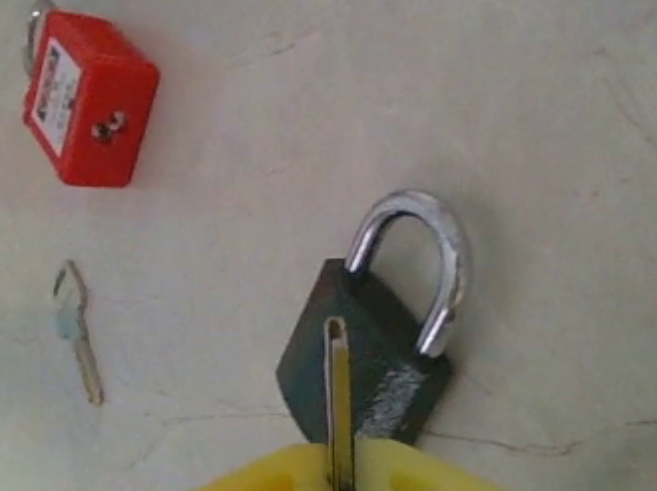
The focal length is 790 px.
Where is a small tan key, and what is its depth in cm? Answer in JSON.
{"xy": [70, 289], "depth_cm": 26.2}
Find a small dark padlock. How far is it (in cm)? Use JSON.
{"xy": [403, 372], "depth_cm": 12.7}
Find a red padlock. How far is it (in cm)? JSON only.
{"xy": [92, 84], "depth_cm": 21.3}
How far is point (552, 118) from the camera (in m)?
0.12
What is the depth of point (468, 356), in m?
0.13
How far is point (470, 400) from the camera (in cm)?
13.0
